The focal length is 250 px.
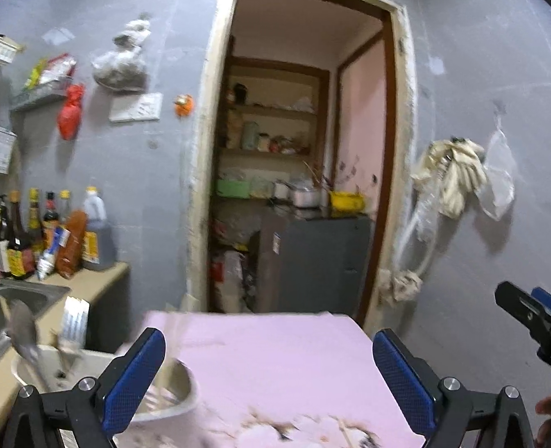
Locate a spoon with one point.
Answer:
(23, 334)

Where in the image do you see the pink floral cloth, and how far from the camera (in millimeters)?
[293,366], 365 millimeters

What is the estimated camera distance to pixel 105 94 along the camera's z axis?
61.5cm

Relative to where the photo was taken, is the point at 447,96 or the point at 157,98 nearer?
the point at 157,98

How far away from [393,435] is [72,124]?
3.500 ft

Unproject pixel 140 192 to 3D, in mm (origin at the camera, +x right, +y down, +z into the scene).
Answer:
(-417, -109, 702)

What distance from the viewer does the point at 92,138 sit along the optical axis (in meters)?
0.64

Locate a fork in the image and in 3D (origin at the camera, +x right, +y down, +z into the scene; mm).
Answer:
(75, 321), at (-198, 87, 175)

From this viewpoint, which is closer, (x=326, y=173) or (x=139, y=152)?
(x=139, y=152)

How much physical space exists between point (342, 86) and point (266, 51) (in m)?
0.69

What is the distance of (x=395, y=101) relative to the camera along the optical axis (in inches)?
33.51

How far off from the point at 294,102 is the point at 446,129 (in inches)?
60.32

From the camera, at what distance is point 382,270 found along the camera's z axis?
85.3 centimetres

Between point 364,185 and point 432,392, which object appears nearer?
point 432,392

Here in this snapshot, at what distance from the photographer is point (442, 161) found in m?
0.68

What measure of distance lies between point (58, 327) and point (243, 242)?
5.464 feet

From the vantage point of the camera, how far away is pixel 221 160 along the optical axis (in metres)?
2.00

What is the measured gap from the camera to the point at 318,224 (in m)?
1.21

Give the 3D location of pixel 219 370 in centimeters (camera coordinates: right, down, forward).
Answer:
(-8.6, 22.0, 32.9)

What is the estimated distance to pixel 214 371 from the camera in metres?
0.32
